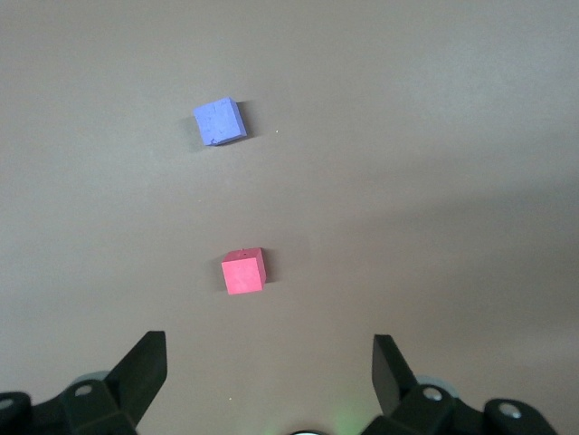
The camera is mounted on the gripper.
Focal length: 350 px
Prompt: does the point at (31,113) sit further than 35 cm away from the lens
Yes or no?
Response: yes

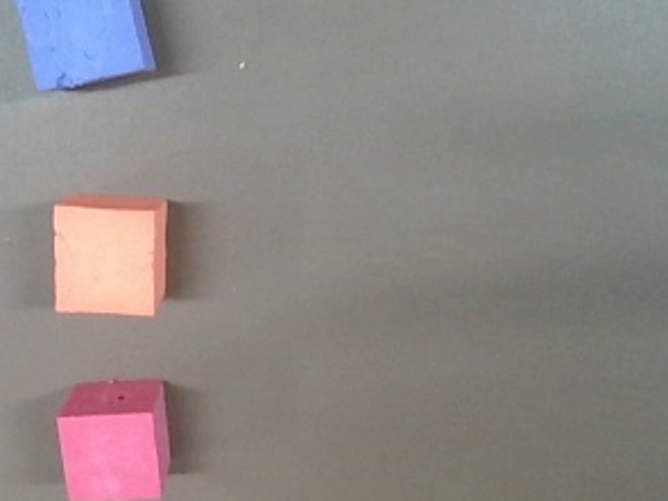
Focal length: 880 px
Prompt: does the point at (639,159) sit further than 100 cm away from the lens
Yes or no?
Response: no

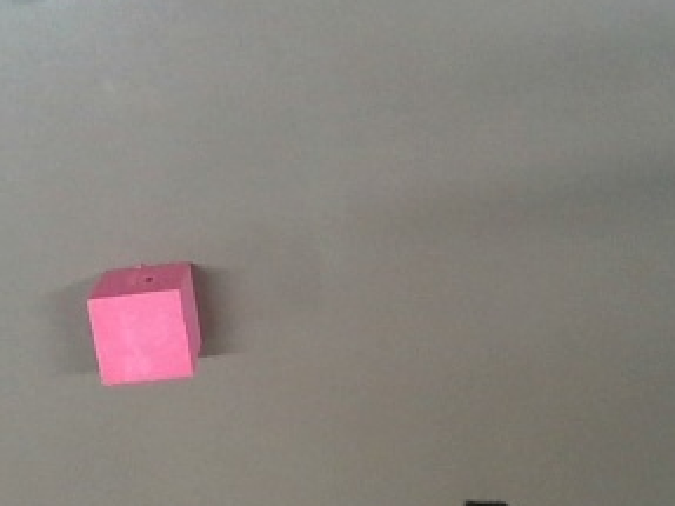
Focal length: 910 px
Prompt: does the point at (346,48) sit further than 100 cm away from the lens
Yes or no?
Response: no

